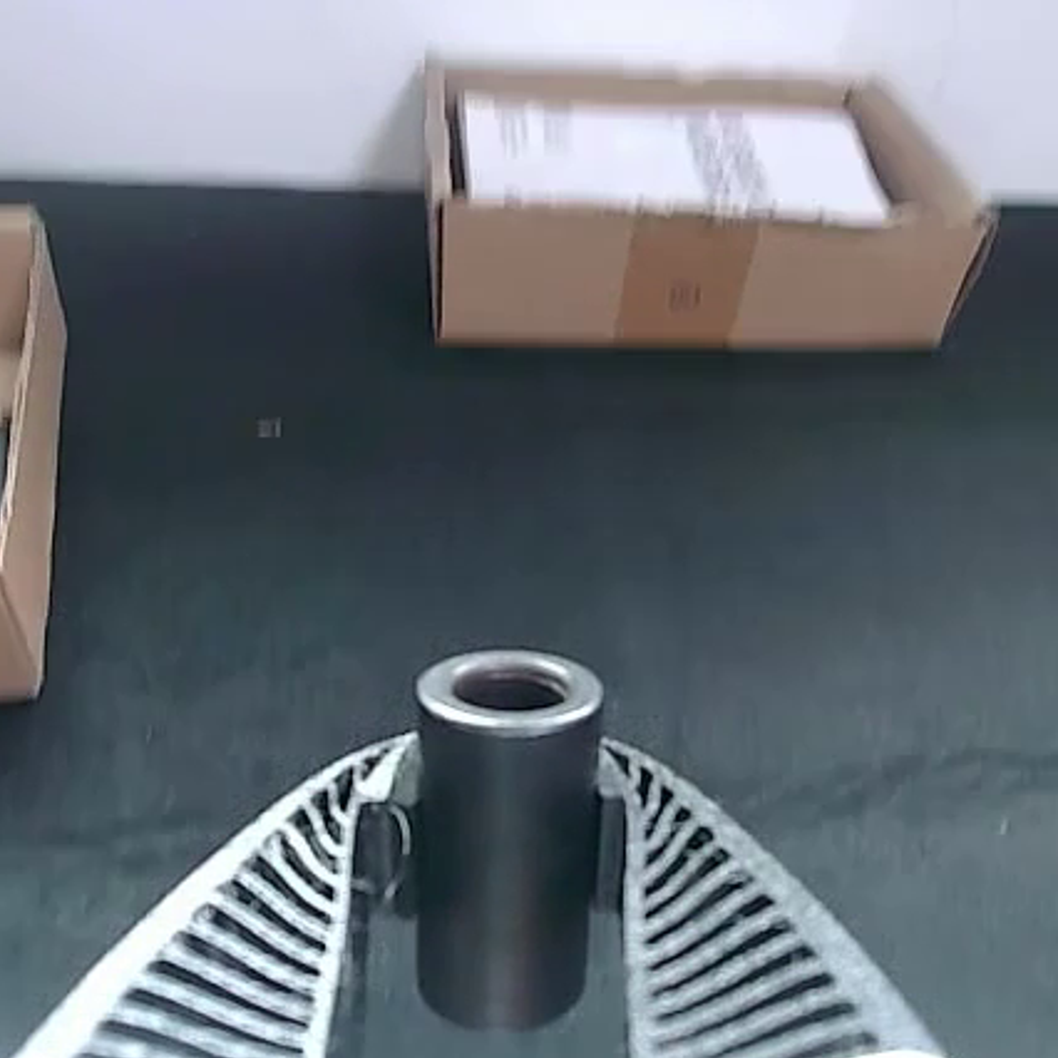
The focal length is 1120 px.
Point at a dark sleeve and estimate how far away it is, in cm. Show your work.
Location: (505, 858)
Opposite edges: (414, 835), (597, 843)
Size in pixels = √((597 - 414)² + (843 - 835)²) = 183 px
Real size ≈ 2.0 cm
Distance = focal length · real size / size in pixels = 1120 · 2.0 / 183 = 12.2 cm
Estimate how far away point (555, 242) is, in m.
0.37
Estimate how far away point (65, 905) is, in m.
0.24
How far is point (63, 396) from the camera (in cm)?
35.7
